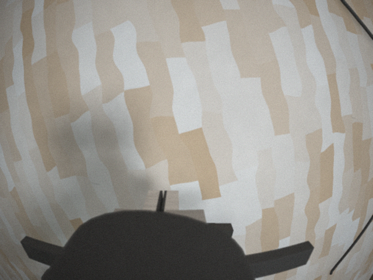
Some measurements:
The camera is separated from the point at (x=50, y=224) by 16.5 cm.
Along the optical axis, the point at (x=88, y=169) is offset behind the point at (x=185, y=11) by 2.5 cm.
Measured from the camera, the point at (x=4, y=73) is 13.1 cm away.
